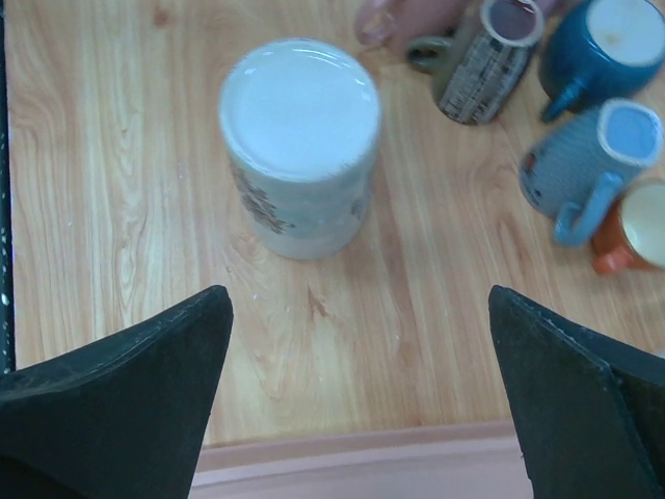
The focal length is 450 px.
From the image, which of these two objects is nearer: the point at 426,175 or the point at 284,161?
the point at 284,161

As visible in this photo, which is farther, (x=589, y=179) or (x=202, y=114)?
(x=202, y=114)

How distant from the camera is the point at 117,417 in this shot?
0.09m

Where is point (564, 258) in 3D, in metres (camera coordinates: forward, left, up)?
(0.339, -0.184, -0.007)

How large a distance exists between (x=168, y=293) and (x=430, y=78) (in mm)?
265

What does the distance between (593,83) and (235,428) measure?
0.36m

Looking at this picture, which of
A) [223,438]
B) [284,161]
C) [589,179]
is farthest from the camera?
[223,438]

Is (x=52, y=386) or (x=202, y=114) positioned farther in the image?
(x=202, y=114)

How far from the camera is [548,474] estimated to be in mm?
102

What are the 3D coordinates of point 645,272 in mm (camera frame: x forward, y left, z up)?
(339, -252, -19)

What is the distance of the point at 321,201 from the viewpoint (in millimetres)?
224

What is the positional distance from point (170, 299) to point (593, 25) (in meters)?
0.36

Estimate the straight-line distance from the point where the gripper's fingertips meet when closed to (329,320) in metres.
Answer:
0.18

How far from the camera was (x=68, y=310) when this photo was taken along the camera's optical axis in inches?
12.57

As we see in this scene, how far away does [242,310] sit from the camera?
32.3cm

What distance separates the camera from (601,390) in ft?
0.26

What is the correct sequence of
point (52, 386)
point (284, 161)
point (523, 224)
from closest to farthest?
point (52, 386), point (284, 161), point (523, 224)

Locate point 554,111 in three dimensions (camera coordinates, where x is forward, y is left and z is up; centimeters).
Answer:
(33.2, -17.2, 10.7)

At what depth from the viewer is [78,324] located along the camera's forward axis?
31.7 centimetres

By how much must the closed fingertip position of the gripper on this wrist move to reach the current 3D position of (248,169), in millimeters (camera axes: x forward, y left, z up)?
(57, 43, 53)

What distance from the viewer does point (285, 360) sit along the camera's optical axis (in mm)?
317

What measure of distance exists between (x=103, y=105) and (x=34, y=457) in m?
0.34

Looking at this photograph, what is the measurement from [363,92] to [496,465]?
254mm

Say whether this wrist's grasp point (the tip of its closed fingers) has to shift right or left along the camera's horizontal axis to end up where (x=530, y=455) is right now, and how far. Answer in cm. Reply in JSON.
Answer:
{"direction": "right", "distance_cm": 4.7}

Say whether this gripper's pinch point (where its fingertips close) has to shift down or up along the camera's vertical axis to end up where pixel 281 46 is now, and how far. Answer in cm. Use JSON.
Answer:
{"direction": "up", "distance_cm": 11.3}

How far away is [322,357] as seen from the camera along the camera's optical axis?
1.045ft

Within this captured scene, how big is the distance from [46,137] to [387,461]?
0.34 m
